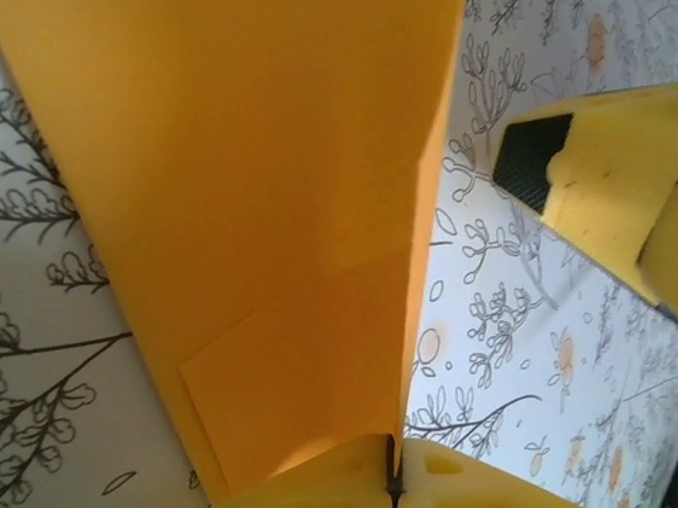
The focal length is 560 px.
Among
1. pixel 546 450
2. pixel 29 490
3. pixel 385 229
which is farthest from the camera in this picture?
pixel 546 450

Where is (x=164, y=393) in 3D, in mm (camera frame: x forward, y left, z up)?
(85, 26, -21)

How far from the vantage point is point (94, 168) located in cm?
7.5

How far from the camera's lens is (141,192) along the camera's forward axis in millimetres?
80

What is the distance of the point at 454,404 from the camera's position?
0.483 ft

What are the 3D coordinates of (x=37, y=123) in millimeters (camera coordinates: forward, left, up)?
(71, 37, 16)

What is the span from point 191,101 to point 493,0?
3.99 inches

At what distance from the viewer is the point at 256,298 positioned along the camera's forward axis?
95 millimetres

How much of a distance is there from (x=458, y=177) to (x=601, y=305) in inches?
5.09

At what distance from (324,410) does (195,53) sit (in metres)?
0.067

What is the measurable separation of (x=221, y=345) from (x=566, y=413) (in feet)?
0.552

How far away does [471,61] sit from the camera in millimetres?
141

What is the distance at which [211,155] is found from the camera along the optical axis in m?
0.087

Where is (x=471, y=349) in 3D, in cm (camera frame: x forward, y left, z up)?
(15.2, -3.7, -2.7)

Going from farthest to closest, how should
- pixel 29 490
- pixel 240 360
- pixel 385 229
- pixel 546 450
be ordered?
pixel 546 450, pixel 385 229, pixel 240 360, pixel 29 490

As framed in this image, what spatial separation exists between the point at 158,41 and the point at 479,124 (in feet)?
0.302

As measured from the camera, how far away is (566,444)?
0.698 feet

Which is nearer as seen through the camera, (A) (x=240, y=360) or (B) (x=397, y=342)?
(A) (x=240, y=360)

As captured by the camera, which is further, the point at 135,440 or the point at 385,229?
the point at 385,229

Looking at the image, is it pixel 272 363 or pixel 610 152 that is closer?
pixel 272 363

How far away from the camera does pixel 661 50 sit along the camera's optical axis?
26.9 centimetres

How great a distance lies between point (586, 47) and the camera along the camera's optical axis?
0.645 feet
